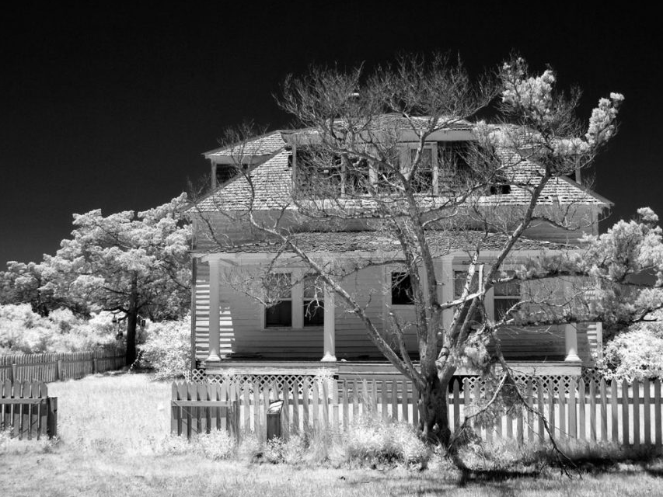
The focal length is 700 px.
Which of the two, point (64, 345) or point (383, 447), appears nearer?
point (383, 447)

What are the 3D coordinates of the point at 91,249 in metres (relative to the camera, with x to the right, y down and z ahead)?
(-10.50, 0.05, 30.43)

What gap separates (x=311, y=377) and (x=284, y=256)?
11.2ft

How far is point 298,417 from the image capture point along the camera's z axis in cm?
1118

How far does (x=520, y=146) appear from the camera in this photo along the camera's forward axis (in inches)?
384

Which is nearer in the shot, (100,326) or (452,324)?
(452,324)

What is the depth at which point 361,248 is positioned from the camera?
17276mm

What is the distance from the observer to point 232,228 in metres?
20.7

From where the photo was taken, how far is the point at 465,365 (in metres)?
10.5

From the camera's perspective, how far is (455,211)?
12053 mm

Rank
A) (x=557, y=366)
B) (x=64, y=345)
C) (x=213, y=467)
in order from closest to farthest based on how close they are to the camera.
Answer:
(x=213, y=467), (x=557, y=366), (x=64, y=345)

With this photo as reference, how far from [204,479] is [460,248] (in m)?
8.36

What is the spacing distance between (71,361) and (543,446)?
64.2 ft

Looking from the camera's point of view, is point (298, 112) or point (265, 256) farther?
point (265, 256)

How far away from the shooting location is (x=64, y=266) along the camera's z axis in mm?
31129

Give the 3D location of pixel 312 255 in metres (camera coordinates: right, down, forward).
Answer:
(-0.47, 0.18, 16.82)

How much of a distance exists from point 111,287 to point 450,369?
2206cm

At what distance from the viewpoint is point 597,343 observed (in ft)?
64.9

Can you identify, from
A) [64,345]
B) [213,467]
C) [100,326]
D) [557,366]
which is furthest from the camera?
[100,326]

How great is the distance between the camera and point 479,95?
10886mm

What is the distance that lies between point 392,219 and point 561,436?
425cm

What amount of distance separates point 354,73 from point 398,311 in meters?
10.3

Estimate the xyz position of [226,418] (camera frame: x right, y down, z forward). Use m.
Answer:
(-1.69, 2.73, 11.22)
